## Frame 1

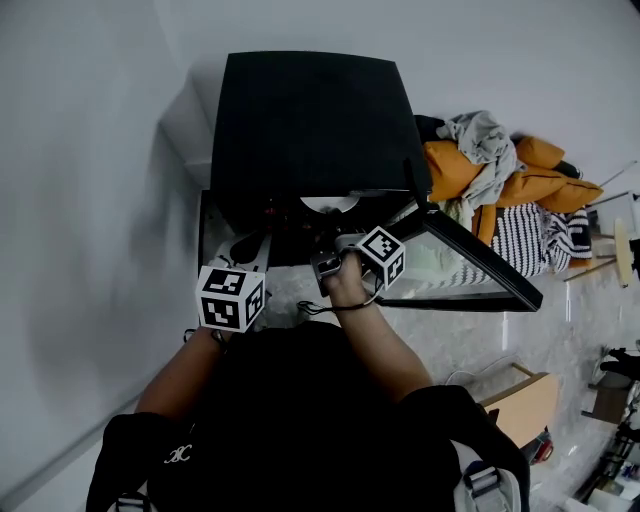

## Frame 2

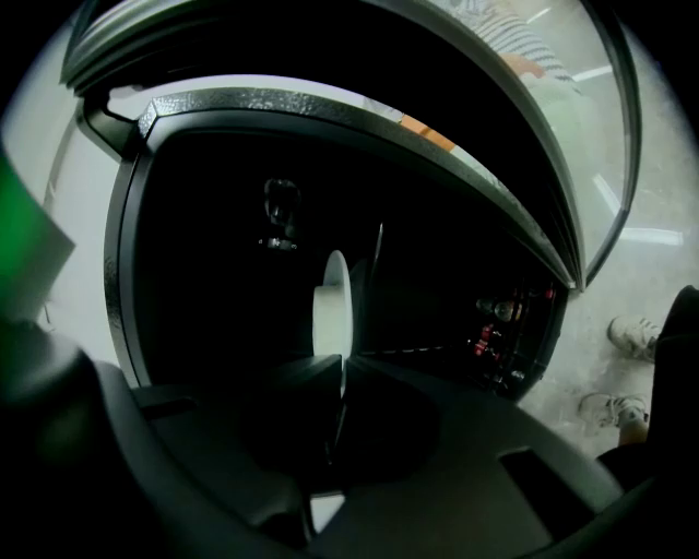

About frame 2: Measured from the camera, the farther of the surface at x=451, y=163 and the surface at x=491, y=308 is the surface at x=491, y=308.
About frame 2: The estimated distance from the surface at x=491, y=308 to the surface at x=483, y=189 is 474mm.
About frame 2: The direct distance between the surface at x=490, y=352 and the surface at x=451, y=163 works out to 629mm.
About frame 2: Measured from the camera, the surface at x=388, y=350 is 463mm away.
